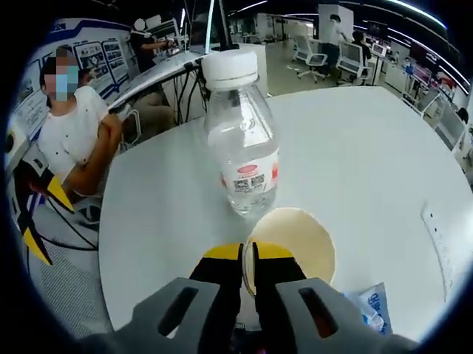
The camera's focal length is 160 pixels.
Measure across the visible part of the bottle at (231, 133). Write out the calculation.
True size: about 4.8 cm
Endpoints: (207, 139), (274, 125)
Size in the image = sqrt((274 - 207)^2 + (139 - 125)^2) = 68 px
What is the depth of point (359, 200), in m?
0.18
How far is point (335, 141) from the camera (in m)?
0.26
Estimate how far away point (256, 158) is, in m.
0.10
